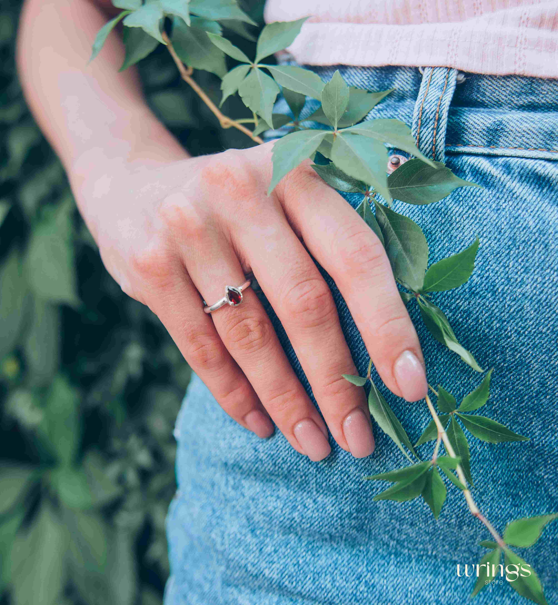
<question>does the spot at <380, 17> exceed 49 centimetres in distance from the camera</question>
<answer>no</answer>
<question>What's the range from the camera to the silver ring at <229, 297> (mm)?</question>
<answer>approximately 223 millimetres</answer>
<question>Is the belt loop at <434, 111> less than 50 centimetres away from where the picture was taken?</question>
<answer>yes</answer>
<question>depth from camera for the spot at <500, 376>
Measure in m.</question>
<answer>approximately 0.218 metres</answer>
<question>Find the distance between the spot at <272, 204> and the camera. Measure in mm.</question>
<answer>approximately 215 millimetres</answer>
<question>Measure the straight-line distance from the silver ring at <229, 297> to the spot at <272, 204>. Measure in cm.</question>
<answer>approximately 3.9 centimetres</answer>
